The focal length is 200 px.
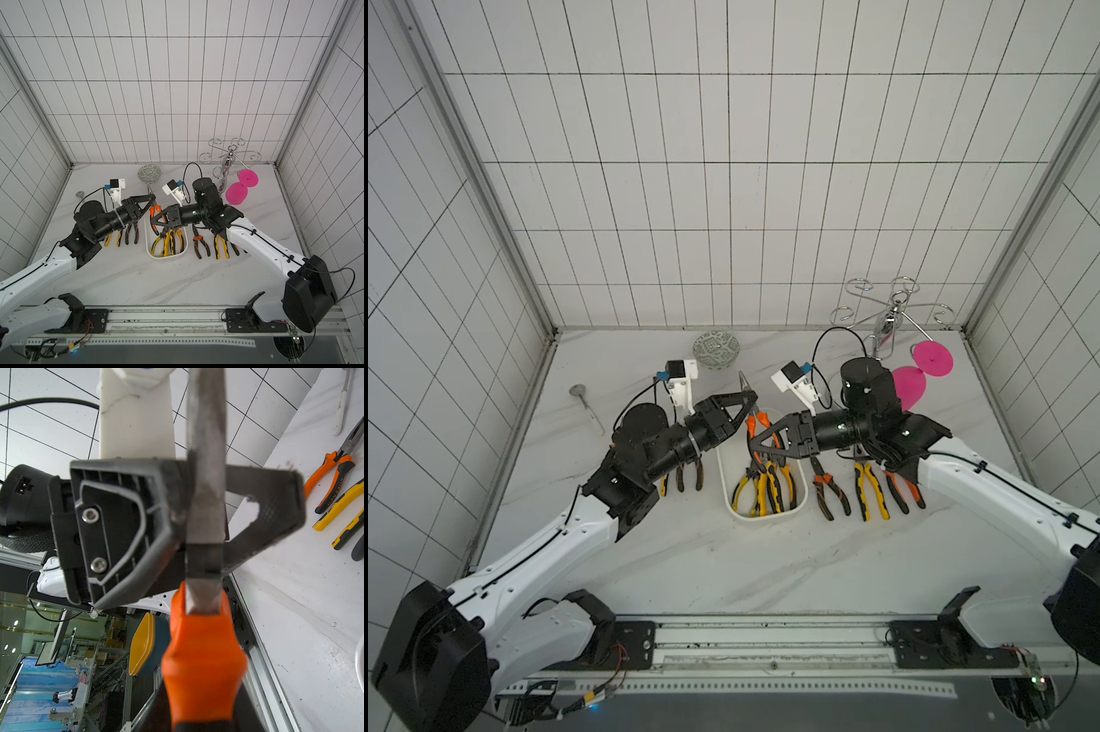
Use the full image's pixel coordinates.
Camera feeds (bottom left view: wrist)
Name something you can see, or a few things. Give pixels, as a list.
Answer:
- long grey nose (205,493)
- looping black cable (30,401)

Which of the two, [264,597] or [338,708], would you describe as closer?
[338,708]

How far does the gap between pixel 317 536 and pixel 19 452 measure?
2.489 feet

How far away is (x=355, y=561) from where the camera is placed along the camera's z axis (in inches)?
11.04

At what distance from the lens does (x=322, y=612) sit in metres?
0.31

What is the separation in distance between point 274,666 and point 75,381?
725 mm

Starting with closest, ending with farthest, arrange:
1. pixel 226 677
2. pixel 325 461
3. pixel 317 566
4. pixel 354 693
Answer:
pixel 226 677
pixel 354 693
pixel 317 566
pixel 325 461

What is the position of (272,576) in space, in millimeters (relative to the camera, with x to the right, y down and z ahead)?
(199, 54, 426)

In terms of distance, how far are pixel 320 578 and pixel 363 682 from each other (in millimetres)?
165

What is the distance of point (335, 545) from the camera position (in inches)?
11.89

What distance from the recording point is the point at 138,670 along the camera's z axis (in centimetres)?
85.4

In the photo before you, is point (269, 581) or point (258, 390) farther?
point (258, 390)

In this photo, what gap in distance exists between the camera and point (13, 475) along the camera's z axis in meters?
0.18

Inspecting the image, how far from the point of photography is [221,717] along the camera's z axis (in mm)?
60

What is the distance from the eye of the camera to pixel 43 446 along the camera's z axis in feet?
1.91

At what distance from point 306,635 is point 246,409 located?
1.802ft

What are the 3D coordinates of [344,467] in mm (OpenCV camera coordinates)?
(277, -130, 321)

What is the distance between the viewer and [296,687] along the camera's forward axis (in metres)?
0.31
